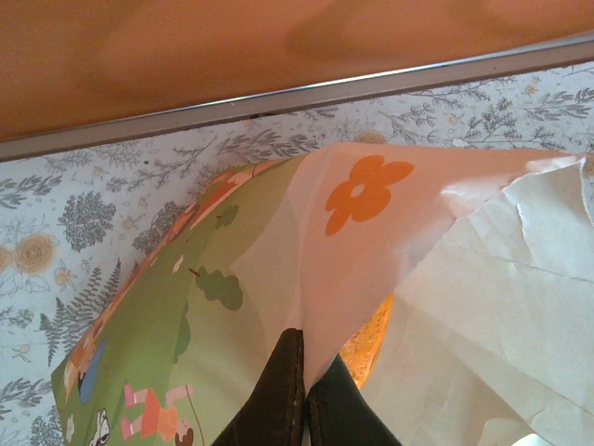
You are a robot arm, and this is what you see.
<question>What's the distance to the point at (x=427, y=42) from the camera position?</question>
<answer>approx. 39.7 cm</answer>
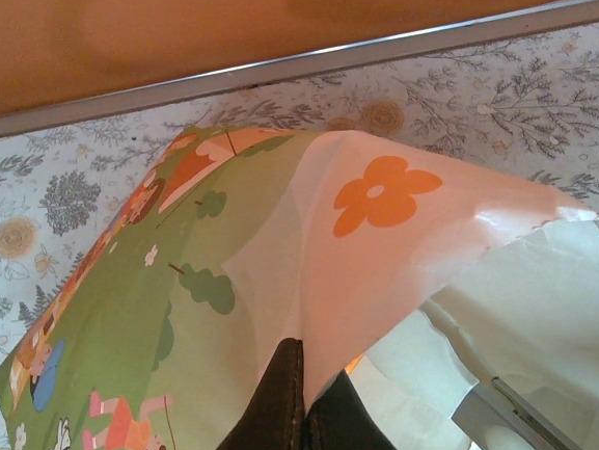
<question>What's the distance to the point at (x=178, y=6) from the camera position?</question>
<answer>approx. 35.1 cm</answer>
